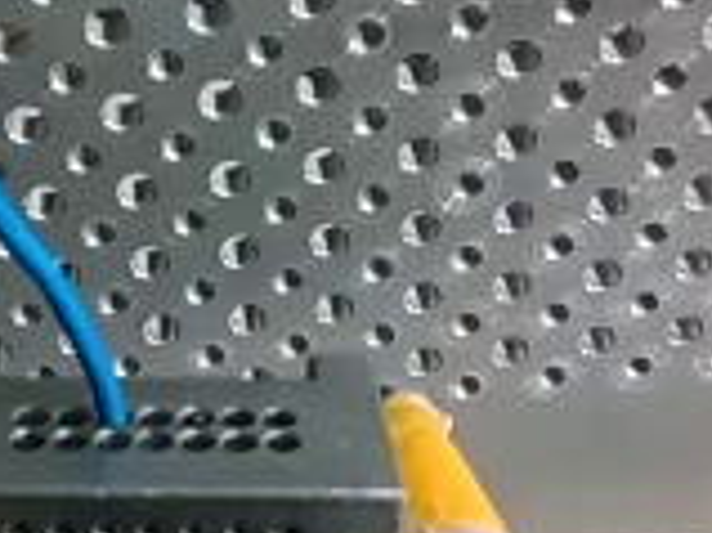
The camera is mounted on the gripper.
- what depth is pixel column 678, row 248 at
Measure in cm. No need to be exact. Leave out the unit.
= 31
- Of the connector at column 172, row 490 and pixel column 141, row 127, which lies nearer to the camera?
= connector at column 172, row 490
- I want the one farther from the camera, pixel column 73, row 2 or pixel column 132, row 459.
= pixel column 73, row 2
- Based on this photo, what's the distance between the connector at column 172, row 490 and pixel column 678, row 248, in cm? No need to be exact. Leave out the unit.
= 23
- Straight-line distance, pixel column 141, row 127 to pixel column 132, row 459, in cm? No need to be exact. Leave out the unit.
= 17
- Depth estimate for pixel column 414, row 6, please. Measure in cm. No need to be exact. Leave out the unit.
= 27
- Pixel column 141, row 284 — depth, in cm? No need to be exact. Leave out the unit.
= 30
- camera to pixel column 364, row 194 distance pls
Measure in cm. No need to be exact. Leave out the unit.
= 30
